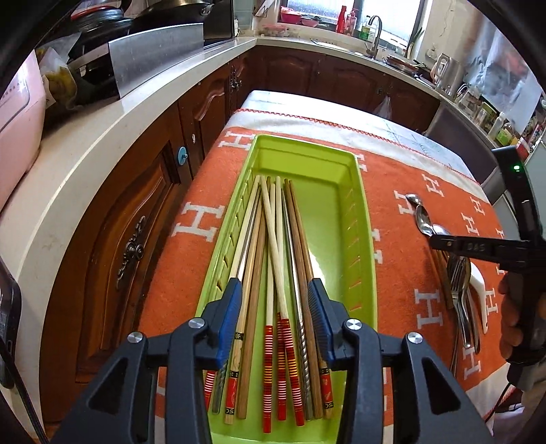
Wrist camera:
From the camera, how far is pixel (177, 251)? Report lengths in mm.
Around 182mm.
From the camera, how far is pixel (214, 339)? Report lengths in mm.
Around 73mm.
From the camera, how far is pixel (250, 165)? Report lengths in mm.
Around 204mm.
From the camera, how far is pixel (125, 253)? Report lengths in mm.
Around 228mm.
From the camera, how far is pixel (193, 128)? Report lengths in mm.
Around 390mm.
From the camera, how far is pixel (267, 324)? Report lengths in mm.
Around 150mm.
